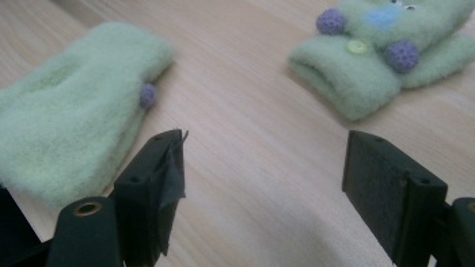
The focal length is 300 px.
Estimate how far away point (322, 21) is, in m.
0.17
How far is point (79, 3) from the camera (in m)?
0.23
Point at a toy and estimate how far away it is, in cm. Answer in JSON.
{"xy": [386, 48], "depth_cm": 15.8}
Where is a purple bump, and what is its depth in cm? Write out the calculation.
Pixel: (330, 23)
Endpoints: (316, 21), (345, 21)
Size in pixels = 345 − 316 = 29 px
Actual size ≈ 1.6 cm
Distance = focal length × actual size / size in pixels = 300 × 1.6 / 29 = 16.6 cm
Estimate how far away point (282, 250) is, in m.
0.12
